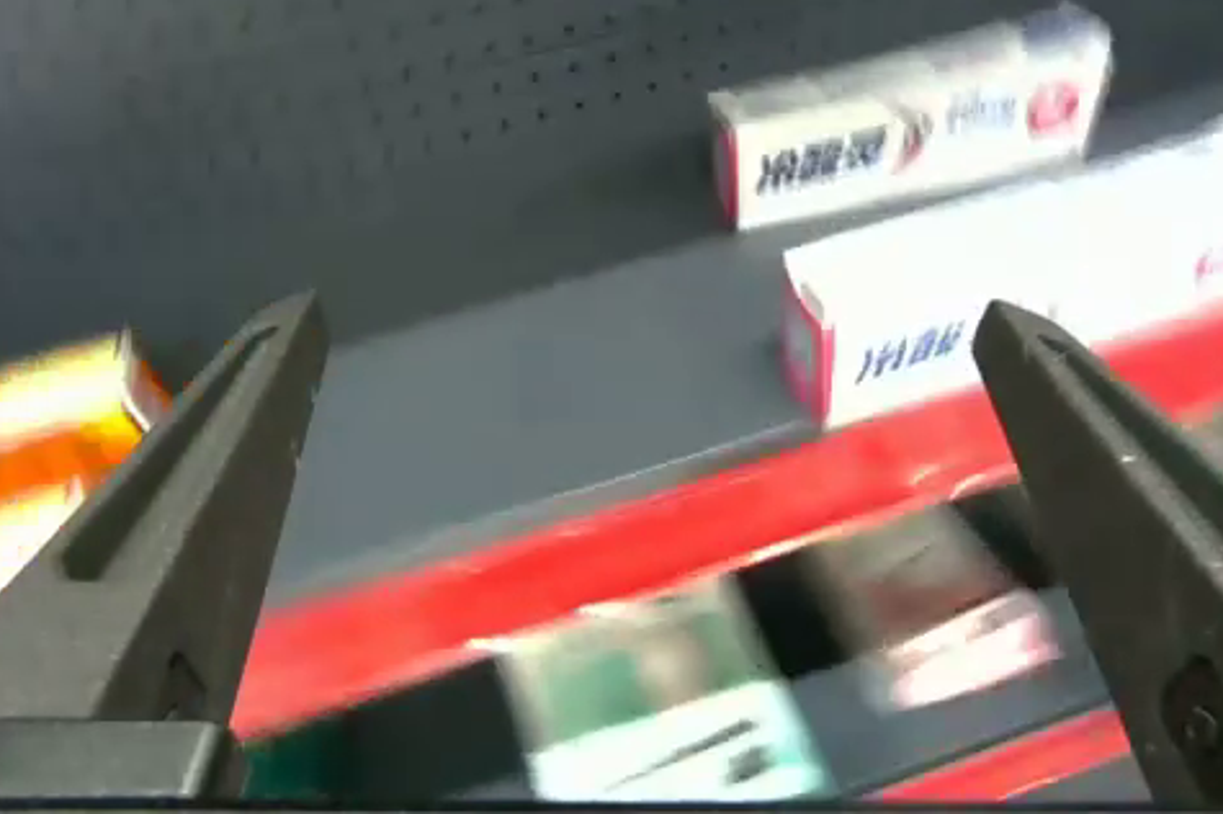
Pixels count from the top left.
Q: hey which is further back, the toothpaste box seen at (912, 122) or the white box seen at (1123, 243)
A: toothpaste box
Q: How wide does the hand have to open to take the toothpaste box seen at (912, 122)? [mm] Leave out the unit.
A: 72
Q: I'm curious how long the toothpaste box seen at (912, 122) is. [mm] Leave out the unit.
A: 197
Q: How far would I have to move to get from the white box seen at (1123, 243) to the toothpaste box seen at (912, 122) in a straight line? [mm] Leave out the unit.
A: 142
